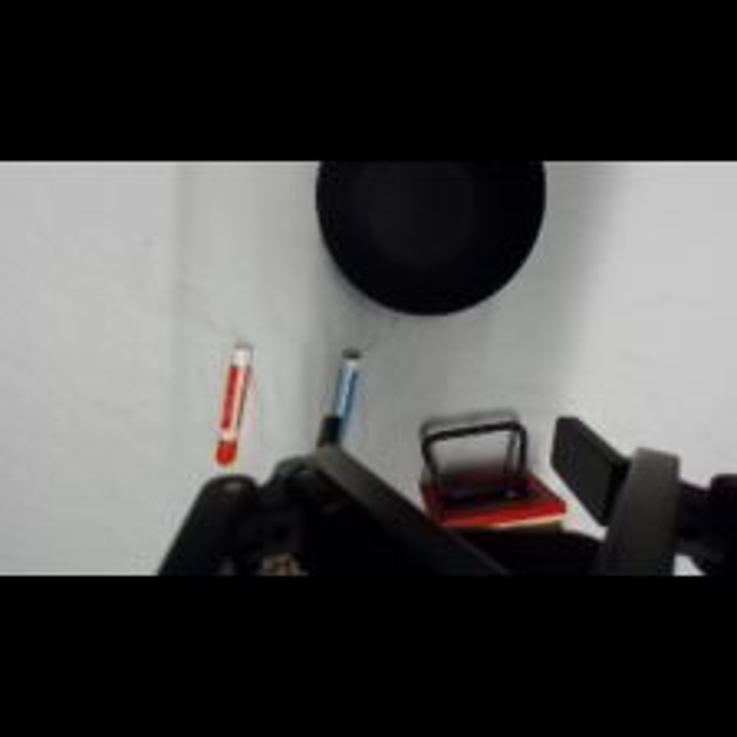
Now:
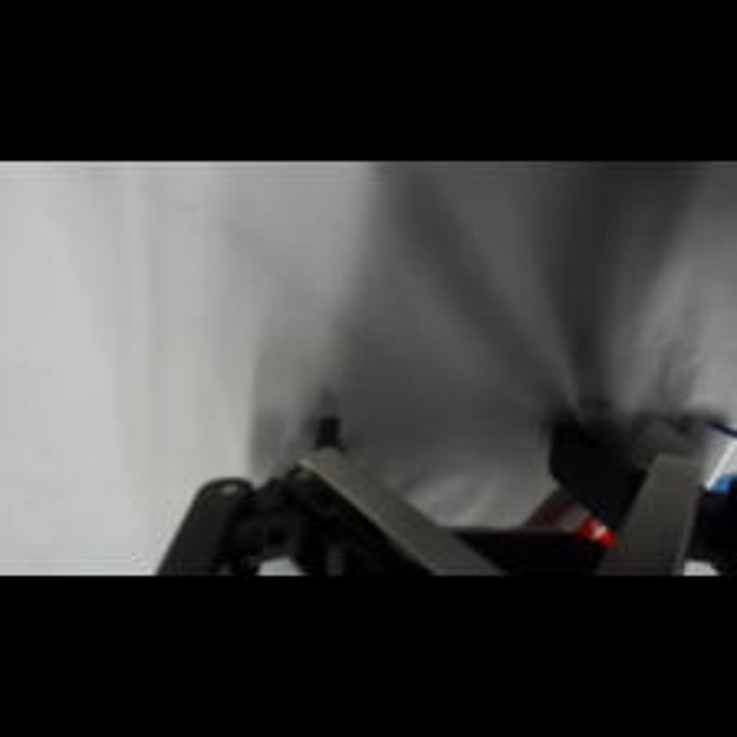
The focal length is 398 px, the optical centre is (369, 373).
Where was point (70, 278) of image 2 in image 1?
[141, 321]
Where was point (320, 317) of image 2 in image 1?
[235, 330]
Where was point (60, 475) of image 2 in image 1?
[136, 399]
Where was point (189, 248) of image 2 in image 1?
[185, 309]
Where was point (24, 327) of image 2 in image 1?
[123, 341]
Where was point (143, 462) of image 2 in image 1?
[170, 391]
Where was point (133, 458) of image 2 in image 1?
[166, 390]
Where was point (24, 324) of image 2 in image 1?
[123, 339]
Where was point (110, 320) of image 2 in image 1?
[156, 336]
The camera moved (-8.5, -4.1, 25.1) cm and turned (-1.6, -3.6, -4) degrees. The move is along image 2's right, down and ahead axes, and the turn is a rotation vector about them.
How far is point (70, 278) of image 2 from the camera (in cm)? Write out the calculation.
Same point in image 1: (141, 321)
Lens distortion: small
Without the rotation = (141, 321) rotated by (1.6, 3.6, 4) degrees = (177, 297)
Parallax in x = 177 − 70 = 107 px
Pixels from centre = 177 − 369 = -192 px
Depth = (focal length × move right − pixels from centre × move ahead) ÷ parallax = (398 × (-8.5) − (-192) × 25.1) ÷ 107 = (-3383 − (-4819.2)) ÷ 107 = 1436.2 ÷ 107 = 13.4 cm
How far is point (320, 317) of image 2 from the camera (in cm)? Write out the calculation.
Same point in image 1: (235, 330)
Lens distortion: small
Without the rotation = (235, 330) rotated by (1.6, 3.6, 4) degrees = (265, 311)
Parallax in x = 265 − 320 = -55 px
Pixels from centre = 265 − 369 = -104 px
Depth = (focal length × move right − pixels from centre × move ahead) ÷ parallax = (398 × (-8.5) − (-104) × 25.1) ÷ (-55) = (-3383 − (-2610.4)) ÷ (-55) = -772.6 ÷ (-55) = 14.0 cm
